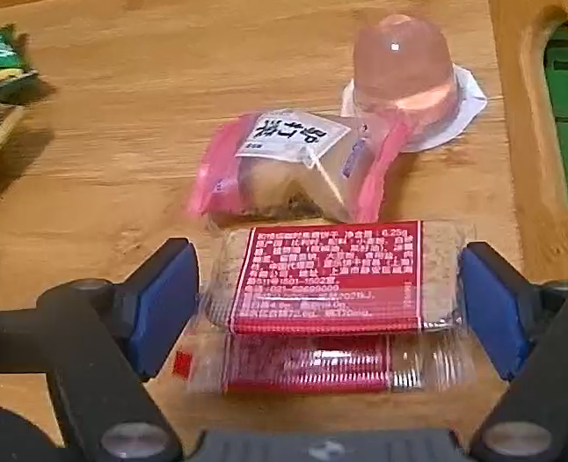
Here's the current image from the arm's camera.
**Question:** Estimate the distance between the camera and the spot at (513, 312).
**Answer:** 0.101 meters

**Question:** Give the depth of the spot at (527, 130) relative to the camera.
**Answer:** 0.204 meters

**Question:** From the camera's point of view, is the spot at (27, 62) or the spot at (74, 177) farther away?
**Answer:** the spot at (27, 62)

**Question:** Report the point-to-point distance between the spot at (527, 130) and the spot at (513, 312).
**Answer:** 0.121 meters

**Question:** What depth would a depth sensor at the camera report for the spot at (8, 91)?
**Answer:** 0.270 meters

